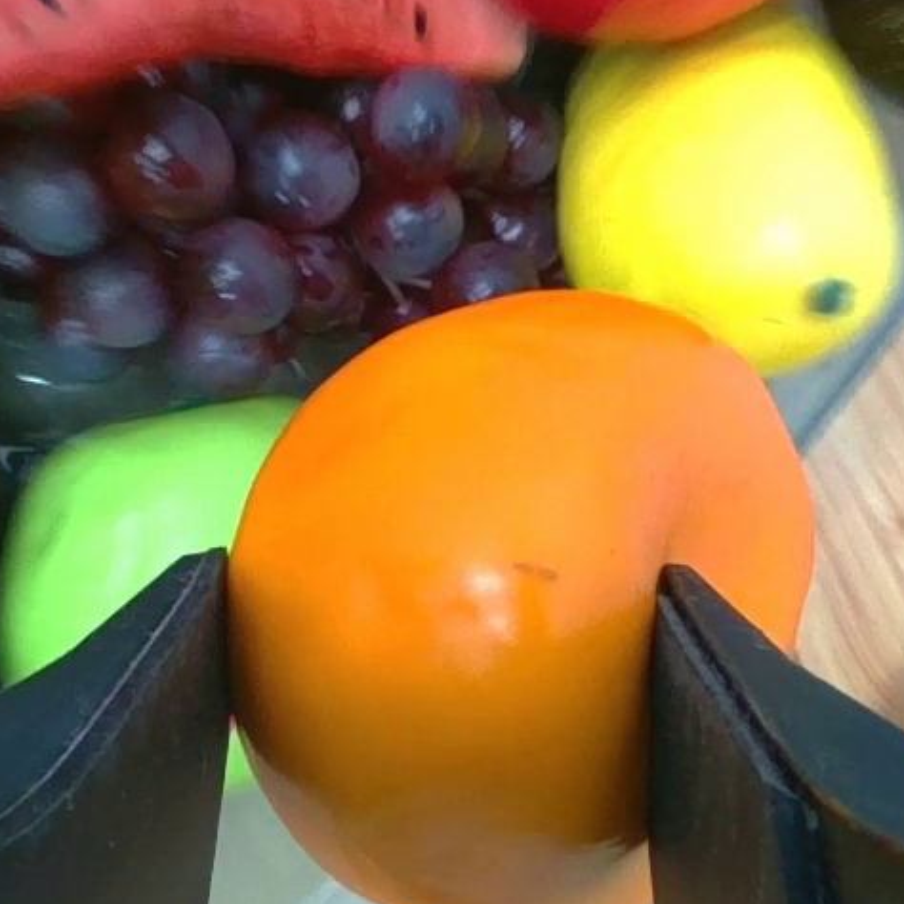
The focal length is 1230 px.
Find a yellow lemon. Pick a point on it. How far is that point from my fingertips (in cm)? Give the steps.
Where the fingertips would meet: pixel (421, 591), depth ≈ 14.9 cm
Yellow lemon: pixel (727, 185), depth ≈ 22.0 cm
Forward = object depth - fingertip depth = 22.0 - 14.9 = 7.1 cm
Right of the fingertips ≈ 5.4 cm
Down from the fingertips ≈ -6.4 cm
Total distance = sqrt(forward^2 + right^2 + down^2) = sqrt(7.1^2 + 5.4^2 + (-6.4)^2) = 11.0 cm
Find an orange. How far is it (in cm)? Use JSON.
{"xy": [512, 483], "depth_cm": 12.4}
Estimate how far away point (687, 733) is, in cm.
10.6
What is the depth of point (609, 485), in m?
0.128
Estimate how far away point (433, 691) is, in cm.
11.9
